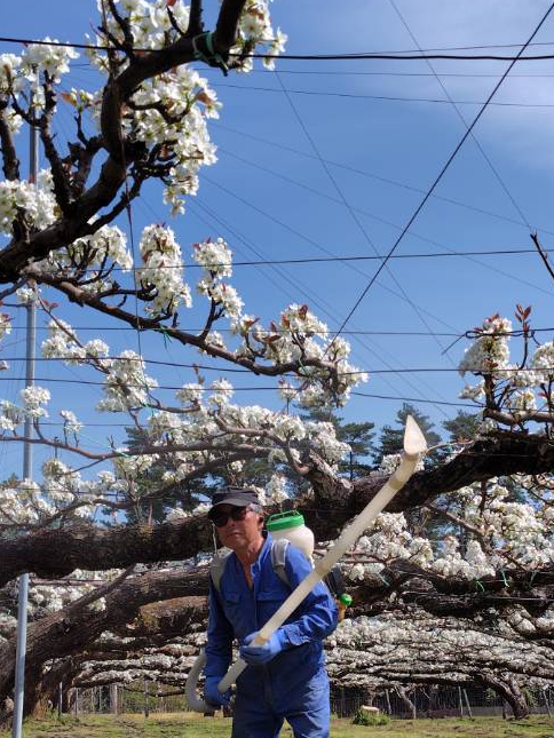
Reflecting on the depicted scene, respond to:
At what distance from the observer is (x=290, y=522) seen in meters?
6.26

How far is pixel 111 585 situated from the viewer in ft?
39.1

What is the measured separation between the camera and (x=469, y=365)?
859 cm

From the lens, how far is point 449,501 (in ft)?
56.4

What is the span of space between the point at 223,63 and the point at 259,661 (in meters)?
3.30

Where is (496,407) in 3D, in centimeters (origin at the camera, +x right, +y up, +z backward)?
(202, -38, -868)

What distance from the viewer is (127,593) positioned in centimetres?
1177

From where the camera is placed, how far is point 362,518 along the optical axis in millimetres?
5074

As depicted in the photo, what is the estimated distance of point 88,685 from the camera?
2813 centimetres

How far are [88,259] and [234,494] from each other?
2158 mm

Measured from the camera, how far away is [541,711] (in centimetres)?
4614

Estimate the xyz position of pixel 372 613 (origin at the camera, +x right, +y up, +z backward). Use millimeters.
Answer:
(1536, -3954, -14858)

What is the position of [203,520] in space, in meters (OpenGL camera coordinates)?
(-0.75, -1.59, -9.82)

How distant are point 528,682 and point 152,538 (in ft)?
99.8

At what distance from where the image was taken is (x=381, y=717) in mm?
33034

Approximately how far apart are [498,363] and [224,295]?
2.51m

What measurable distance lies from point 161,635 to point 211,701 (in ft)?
25.5

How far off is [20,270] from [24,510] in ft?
36.0
